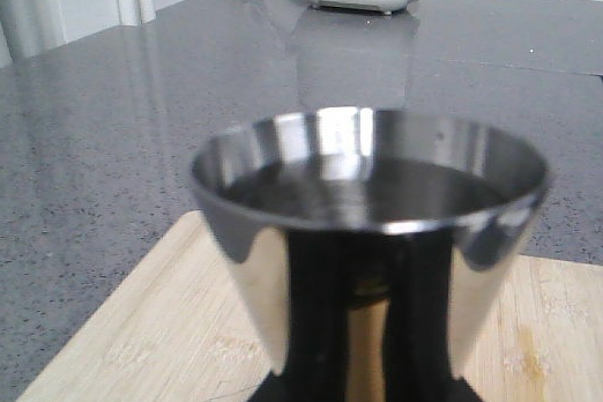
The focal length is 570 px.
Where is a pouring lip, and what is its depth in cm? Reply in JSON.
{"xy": [529, 200], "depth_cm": 6.5}
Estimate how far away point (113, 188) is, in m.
0.39
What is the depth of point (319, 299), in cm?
6.2
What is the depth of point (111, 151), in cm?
43.6
